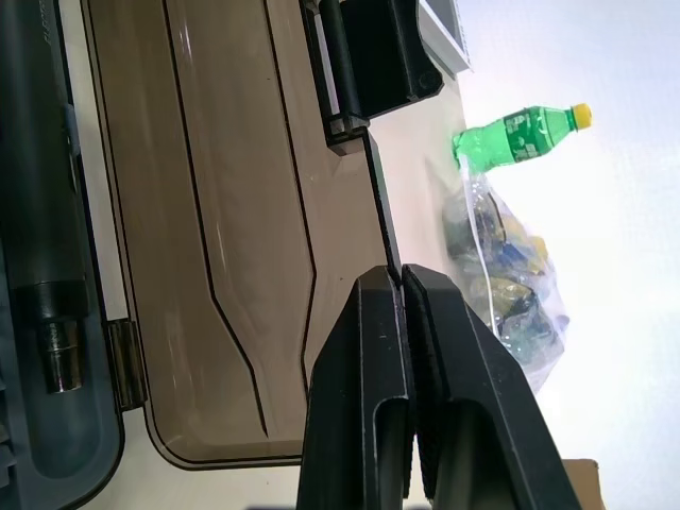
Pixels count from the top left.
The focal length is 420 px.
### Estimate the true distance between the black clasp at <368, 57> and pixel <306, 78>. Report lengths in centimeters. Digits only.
1.8

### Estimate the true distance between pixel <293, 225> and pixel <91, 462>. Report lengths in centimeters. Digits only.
9.3

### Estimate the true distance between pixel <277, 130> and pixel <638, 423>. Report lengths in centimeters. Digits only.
75.8

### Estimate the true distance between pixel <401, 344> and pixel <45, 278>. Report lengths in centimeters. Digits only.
10.6

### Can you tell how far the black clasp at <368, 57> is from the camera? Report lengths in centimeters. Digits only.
11.6

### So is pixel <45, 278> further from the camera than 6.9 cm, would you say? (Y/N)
Y.

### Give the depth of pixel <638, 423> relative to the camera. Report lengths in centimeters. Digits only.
63.5

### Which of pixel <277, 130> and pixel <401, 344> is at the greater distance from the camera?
pixel <277, 130>

